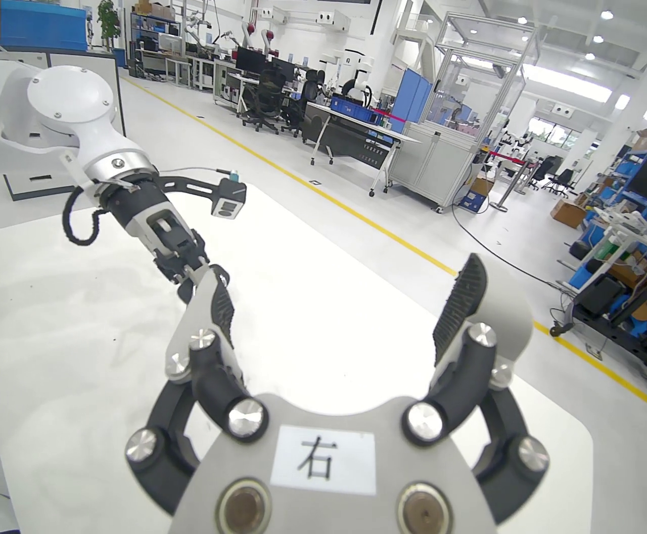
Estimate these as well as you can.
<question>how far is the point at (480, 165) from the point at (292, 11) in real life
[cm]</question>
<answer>668.5 centimetres</answer>
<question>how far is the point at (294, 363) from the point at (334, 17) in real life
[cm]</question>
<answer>809.1 centimetres</answer>
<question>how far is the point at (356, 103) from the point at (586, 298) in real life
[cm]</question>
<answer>378.0 centimetres</answer>
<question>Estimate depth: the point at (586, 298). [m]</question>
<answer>1.694 metres</answer>
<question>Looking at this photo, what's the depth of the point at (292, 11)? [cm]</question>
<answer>602.4 centimetres</answer>
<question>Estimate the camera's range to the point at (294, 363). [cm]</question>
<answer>34.8 centimetres</answer>
